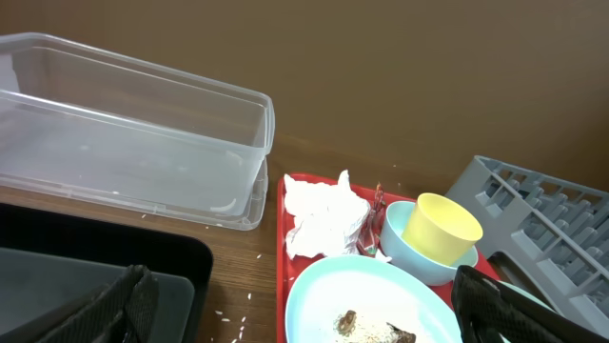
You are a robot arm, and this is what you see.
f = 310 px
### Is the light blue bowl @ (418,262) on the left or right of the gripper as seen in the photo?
right

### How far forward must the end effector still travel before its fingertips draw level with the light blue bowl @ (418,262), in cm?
19.2 centimetres

